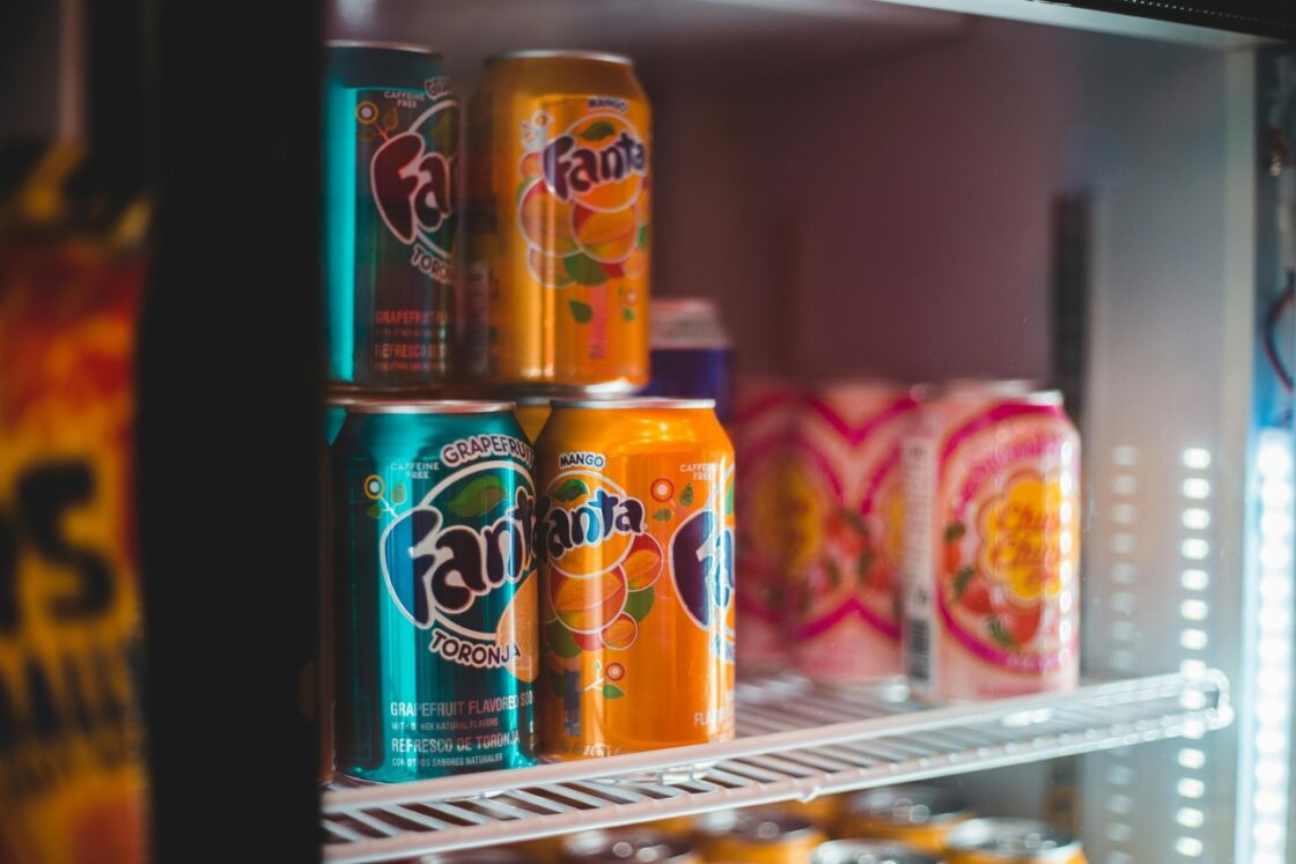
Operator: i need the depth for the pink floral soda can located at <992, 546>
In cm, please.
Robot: about 78.0 cm
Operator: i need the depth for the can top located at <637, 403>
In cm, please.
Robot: about 69.8 cm
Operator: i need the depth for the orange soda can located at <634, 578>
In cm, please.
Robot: about 69.2 cm
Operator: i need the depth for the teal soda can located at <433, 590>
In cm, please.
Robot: about 65.9 cm
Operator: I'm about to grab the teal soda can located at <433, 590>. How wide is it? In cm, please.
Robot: about 6.5 cm
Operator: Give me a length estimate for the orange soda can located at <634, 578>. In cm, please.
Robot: about 11.9 cm
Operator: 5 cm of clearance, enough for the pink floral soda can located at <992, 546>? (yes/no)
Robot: no
